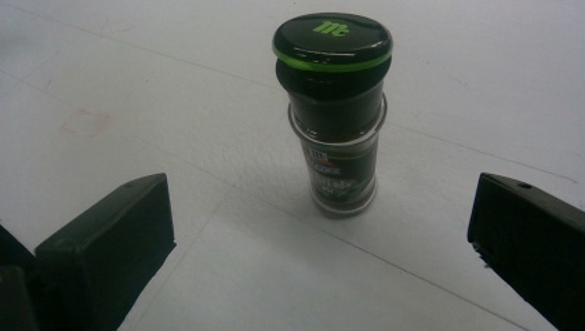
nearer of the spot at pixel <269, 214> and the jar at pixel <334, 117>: jar at pixel <334, 117>
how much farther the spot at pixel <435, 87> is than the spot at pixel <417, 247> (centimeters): 5.7
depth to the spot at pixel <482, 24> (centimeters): 25.2
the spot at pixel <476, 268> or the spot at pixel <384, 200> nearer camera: spot at pixel <476, 268>
